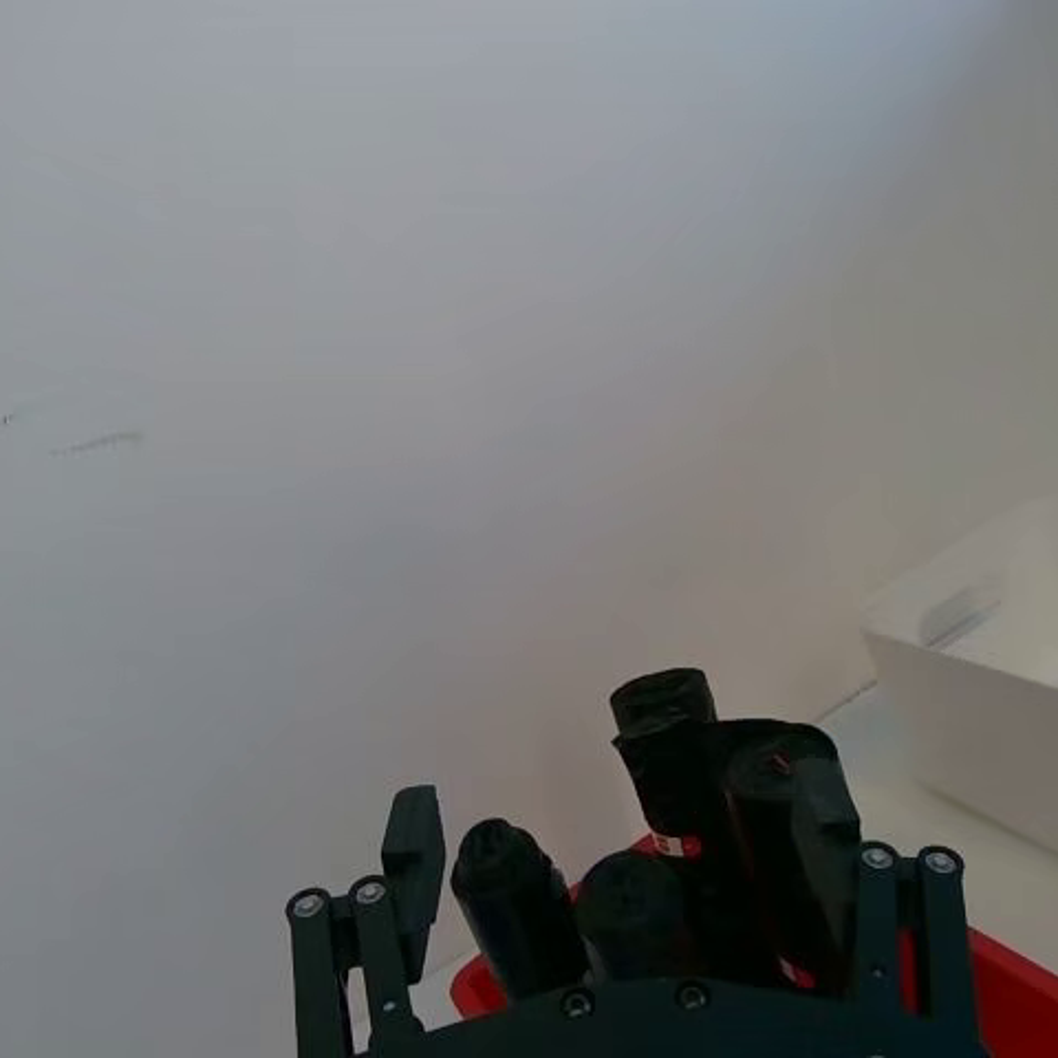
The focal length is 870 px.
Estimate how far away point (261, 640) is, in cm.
45.1
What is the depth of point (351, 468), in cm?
46.9
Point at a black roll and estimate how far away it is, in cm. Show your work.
Position in the image: (512, 891)
Endpoints: (470, 929), (564, 885)
Apparent size = sqrt((564 - 470)**2 + (929 - 885)**2) = 104 px
True size ~ 3.8 cm
Distance = focal length * true size / apparent size = 870 * 3.8 / 104 = 31.8 cm
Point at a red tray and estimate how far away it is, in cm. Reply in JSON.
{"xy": [1034, 1015], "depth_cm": 30.7}
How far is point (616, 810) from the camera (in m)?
0.55
